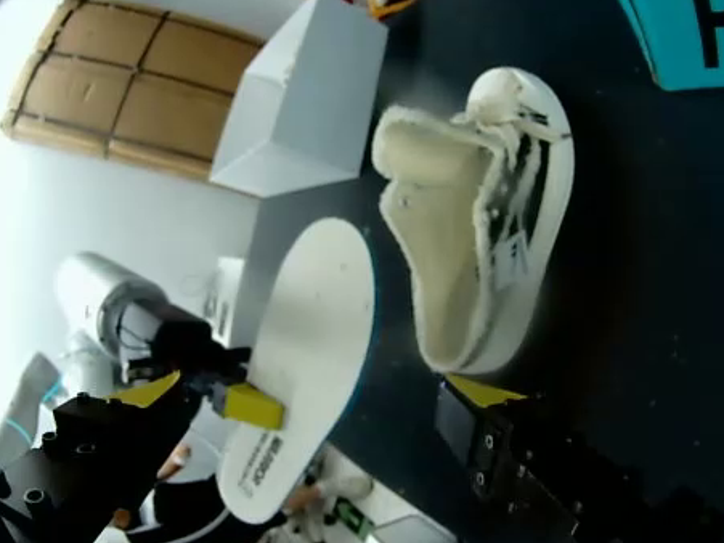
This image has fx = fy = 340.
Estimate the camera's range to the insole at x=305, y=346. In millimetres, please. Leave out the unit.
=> 201
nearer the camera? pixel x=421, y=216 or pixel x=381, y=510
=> pixel x=421, y=216
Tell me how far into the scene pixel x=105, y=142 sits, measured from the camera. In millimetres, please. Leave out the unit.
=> 1053
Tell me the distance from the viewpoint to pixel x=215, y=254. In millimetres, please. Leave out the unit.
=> 1505
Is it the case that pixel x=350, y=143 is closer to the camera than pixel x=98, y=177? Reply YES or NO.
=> YES.
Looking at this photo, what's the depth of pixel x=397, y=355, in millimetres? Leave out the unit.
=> 348
